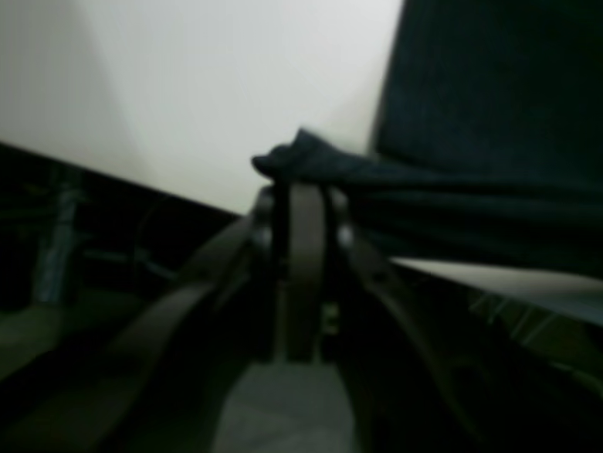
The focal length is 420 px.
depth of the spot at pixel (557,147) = 7 inches.
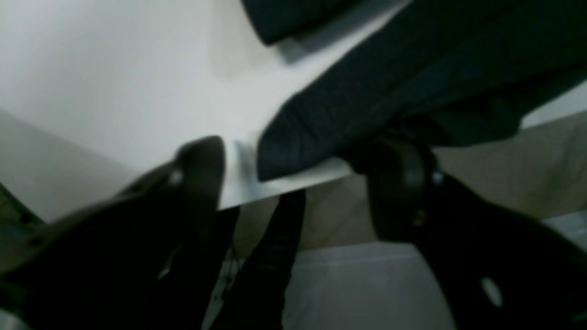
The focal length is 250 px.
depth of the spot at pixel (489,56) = 3 inches.
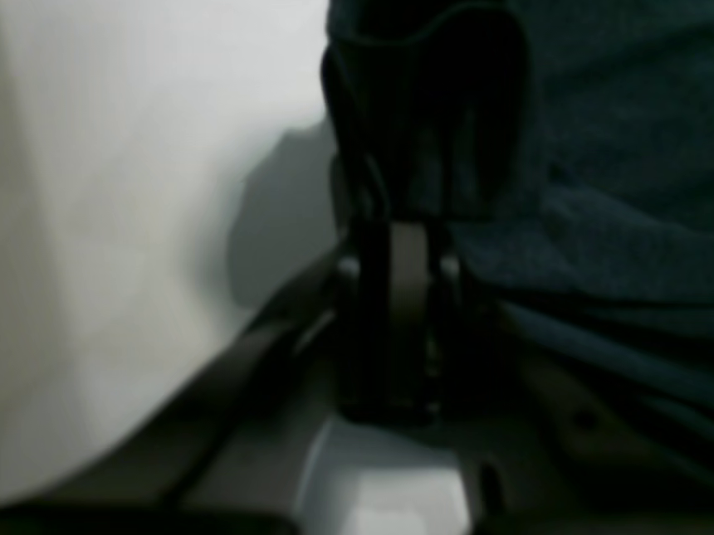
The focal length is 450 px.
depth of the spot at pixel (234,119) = 6 inches.
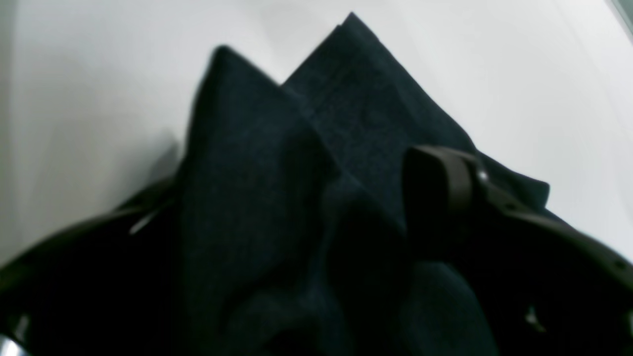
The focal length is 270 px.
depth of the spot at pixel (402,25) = 6 inches.
